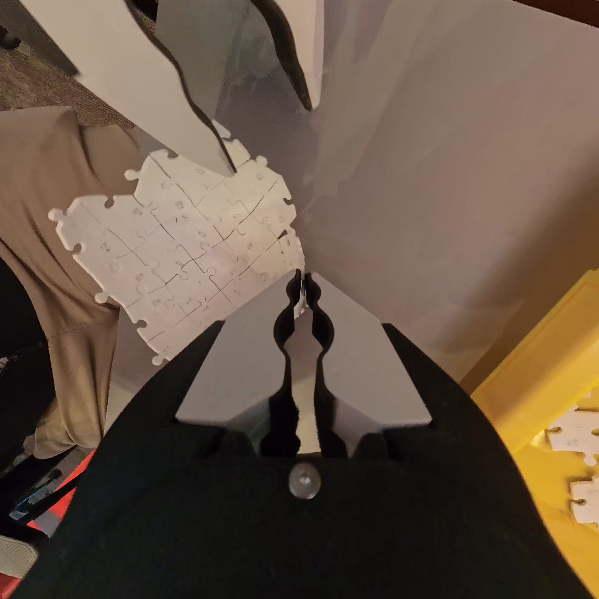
distance from the yellow bin @ [534, 386] to point [305, 204] is roughly fifteen centimetres
Relative to the camera, the yellow bin @ [534, 386] sits at a depth of eleven centimetres.
The actual distance between point [532, 101] and point [283, 155] is close to twelve centimetres.
